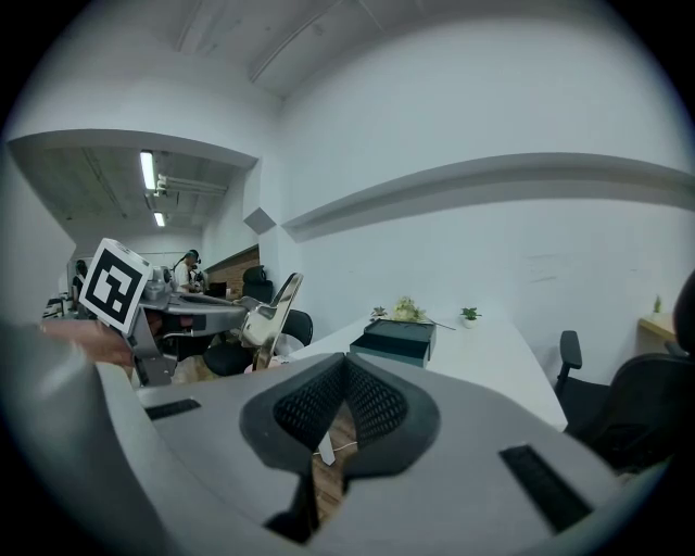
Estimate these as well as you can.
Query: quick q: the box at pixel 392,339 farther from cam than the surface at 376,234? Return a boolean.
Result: False
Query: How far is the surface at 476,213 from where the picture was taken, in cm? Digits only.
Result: 63.2
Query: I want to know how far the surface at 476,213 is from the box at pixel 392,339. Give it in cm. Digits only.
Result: 68.8
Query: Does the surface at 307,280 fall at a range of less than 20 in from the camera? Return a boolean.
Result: False
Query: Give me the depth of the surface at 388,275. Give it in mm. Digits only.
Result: 932
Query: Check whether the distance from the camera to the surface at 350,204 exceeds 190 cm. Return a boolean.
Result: False
